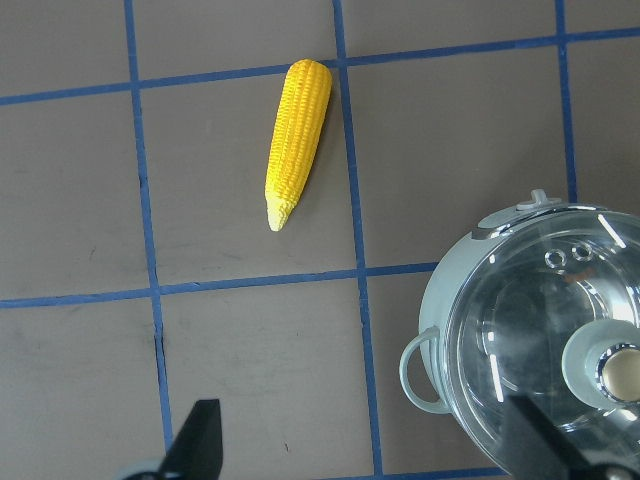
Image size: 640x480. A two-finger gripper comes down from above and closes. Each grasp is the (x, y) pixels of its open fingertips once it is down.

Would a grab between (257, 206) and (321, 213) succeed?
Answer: No

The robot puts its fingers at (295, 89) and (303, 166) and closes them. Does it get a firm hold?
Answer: No

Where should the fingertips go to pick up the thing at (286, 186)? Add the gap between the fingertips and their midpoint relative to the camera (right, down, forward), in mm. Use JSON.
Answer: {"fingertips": [[264, 142], [325, 157]], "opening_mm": 70, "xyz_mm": [-33, -99, 514]}

